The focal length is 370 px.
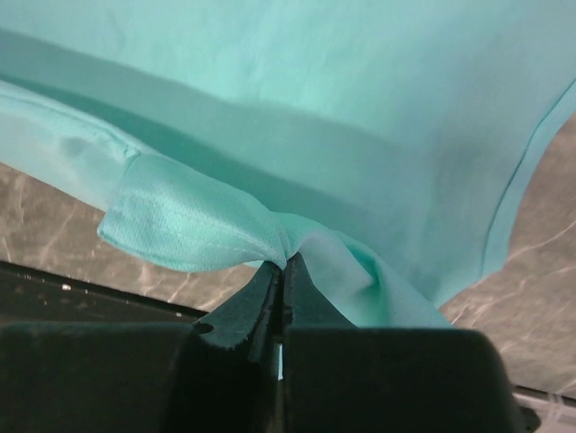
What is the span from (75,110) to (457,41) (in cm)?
19.1

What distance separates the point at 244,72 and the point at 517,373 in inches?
12.33

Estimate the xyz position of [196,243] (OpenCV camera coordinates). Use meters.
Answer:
(-0.036, 0.011, 0.147)

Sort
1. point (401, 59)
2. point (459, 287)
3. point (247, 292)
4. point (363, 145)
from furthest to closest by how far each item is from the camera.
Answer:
point (459, 287), point (363, 145), point (401, 59), point (247, 292)

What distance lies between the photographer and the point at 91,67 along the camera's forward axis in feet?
0.64

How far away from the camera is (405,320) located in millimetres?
173

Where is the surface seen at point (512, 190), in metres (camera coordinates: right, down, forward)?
(0.142, -0.016, 0.226)

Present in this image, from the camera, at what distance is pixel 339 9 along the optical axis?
18.4cm

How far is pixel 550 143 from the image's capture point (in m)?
0.21

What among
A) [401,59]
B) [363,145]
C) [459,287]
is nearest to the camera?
[401,59]

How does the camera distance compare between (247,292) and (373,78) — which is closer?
(247,292)

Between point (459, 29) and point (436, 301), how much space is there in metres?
0.18

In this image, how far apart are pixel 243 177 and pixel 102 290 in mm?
132

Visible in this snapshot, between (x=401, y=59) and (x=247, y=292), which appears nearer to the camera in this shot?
(x=247, y=292)

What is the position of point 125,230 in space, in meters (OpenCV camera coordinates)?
(-0.065, 0.006, 0.147)

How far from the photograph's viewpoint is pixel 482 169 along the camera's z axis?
8.66 inches

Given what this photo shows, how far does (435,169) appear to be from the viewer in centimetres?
22.0

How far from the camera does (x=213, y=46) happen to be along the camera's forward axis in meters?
0.19

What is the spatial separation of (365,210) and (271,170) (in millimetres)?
65

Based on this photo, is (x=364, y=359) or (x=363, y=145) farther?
(x=363, y=145)

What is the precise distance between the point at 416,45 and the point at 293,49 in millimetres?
65

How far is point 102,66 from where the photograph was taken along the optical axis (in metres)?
0.20

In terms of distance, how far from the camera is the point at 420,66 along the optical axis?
0.641 ft
